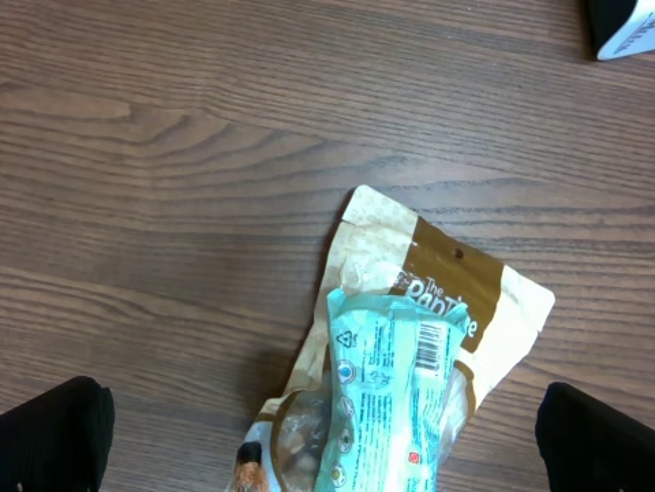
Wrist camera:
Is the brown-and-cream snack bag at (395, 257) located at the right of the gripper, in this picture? yes
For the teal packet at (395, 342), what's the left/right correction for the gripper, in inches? 1.7in right
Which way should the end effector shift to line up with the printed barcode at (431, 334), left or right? right
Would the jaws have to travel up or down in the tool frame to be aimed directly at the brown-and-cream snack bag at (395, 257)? down
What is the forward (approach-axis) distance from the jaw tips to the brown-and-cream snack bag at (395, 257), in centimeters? 16.2cm
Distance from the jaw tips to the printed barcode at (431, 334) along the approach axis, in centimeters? 12.8cm
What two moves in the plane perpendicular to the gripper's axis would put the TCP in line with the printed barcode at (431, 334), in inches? 2.5in right and 3.1in down
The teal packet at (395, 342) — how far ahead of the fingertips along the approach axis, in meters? 0.125m
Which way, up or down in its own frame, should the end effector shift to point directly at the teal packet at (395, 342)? down
